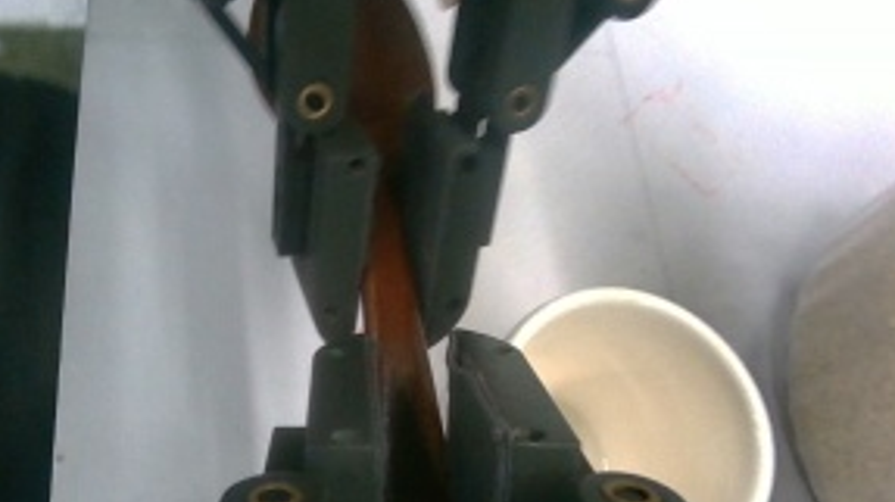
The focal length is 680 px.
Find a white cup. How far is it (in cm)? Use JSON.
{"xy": [643, 375], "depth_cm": 17.0}
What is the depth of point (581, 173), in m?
0.25
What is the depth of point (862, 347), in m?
0.18
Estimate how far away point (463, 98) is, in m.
0.11
